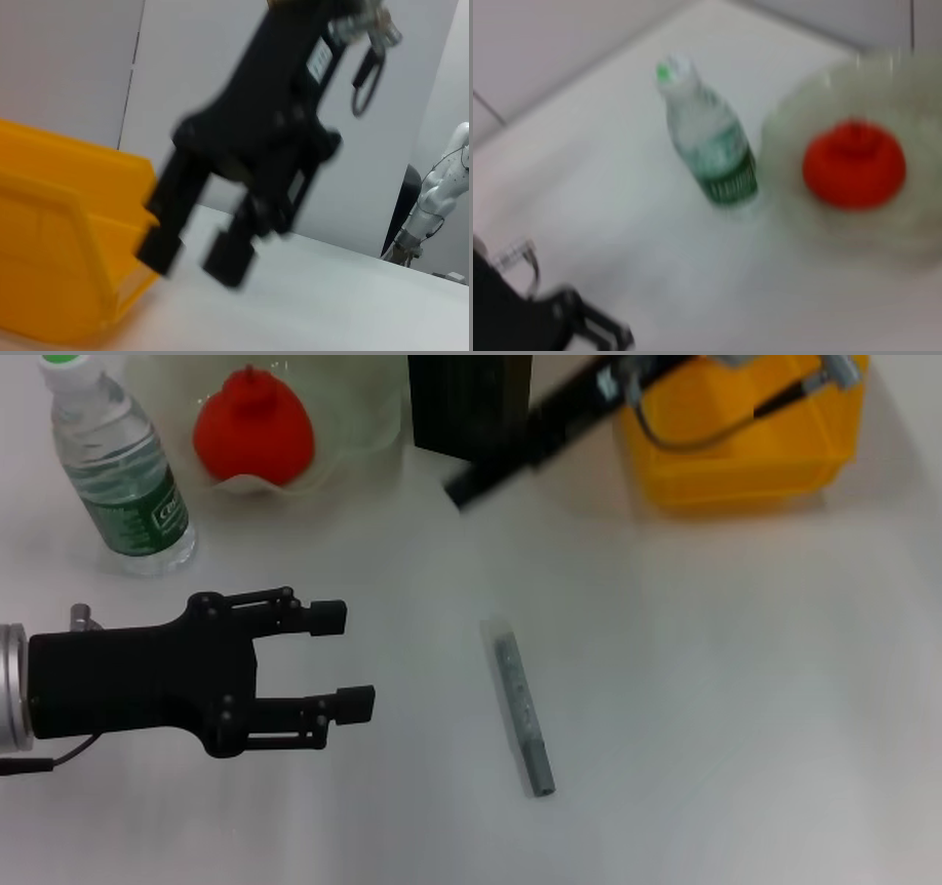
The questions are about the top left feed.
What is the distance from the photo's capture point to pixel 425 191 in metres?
2.022

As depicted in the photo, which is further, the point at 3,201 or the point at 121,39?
the point at 121,39

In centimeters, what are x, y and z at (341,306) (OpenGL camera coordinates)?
(10.8, -13.3, -63.0)

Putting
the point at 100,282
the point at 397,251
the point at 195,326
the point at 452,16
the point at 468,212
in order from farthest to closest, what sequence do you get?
the point at 468,212 > the point at 397,251 > the point at 452,16 > the point at 195,326 > the point at 100,282

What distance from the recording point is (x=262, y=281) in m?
0.645

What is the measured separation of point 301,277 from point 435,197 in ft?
4.574

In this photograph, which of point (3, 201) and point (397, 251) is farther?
point (397, 251)

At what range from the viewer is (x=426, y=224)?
199.8 cm

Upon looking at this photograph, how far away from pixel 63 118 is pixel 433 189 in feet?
4.875

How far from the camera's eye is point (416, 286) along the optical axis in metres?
0.741

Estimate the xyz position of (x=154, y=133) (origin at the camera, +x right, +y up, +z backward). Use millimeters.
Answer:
(-114, 59, -890)

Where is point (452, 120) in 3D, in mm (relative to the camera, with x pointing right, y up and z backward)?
(836, 211, -2423)

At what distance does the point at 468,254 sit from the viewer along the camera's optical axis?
8.010 feet

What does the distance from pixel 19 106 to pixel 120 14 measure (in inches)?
8.50

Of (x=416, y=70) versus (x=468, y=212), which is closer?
(x=416, y=70)

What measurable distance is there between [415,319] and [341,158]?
0.894ft

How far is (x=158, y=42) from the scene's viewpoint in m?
0.863

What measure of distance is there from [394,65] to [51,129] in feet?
1.432

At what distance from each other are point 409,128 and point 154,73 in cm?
35.2

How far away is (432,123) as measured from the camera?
2441 mm

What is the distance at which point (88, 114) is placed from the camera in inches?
31.43

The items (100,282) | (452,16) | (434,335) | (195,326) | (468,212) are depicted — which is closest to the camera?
(100,282)

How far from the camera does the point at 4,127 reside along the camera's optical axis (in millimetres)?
557
